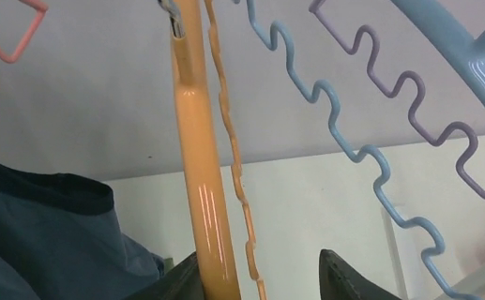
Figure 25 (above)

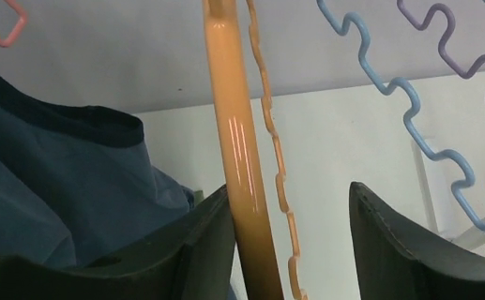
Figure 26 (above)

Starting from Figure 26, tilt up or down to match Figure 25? up
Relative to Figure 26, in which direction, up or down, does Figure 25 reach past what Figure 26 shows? up
